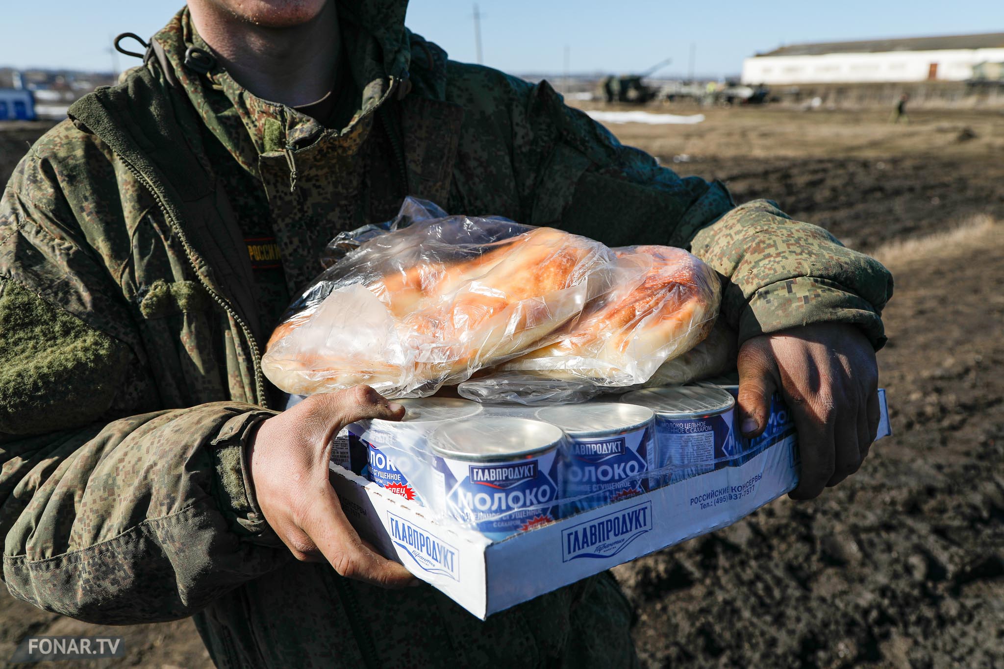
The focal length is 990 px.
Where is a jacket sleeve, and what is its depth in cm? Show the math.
Location: (670, 212)
Edges: (453, 74), (881, 321)
Size in the image = sqrt((881 - 453)^2 + (321 - 74)^2) = 494 px
Real size: about 40.6 cm
Depth = focal length * real size / size in the image = 990 * 40.6 / 494 = 81.4 cm
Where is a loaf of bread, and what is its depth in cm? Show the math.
Location: (437, 311)
Edges: (265, 362), (614, 260)
Size in the image = sqrt((614 - 265)^2 + (362 - 260)^2) = 364 px
Real size: about 23.3 cm
Depth = focal length * real size / size in the image = 990 * 23.3 / 364 = 63.4 cm
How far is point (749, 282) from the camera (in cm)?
67.9
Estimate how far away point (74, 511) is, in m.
0.637
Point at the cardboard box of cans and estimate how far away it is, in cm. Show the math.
Location: (556, 486)
Edges: (347, 510), (886, 434)
Size in the image = sqrt((886 - 347)^2 + (510 - 434)^2) = 544 px
Real size: about 30.6 cm
Depth = focal length * real size / size in the image = 990 * 30.6 / 544 = 55.7 cm
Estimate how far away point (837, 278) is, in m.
0.667
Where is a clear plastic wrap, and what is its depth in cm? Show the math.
Location: (488, 311)
Edges: (275, 331), (717, 303)
Size in the image = sqrt((717 - 275)^2 + (331 - 303)^2) = 443 px
Real size: about 28.4 cm
Depth = focal length * real size / size in the image = 990 * 28.4 / 443 = 63.5 cm
